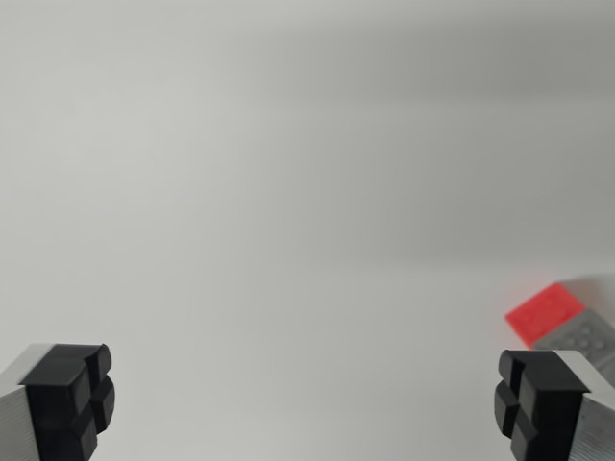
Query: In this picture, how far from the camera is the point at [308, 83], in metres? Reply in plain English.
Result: The point at [308, 83] lies at roughly 0.373 metres from the camera.
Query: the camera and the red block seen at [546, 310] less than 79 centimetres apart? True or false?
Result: true
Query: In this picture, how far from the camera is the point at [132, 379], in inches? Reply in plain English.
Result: The distance between the lens and the point at [132, 379] is 17.9 inches.
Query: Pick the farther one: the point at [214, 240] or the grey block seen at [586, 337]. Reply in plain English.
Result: Between the point at [214, 240] and the grey block seen at [586, 337], the object deeper in the scene is the point at [214, 240].
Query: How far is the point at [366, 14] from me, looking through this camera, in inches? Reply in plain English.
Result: Seen from the camera, the point at [366, 14] lies at a depth of 14.1 inches.
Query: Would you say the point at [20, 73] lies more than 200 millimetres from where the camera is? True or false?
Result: true
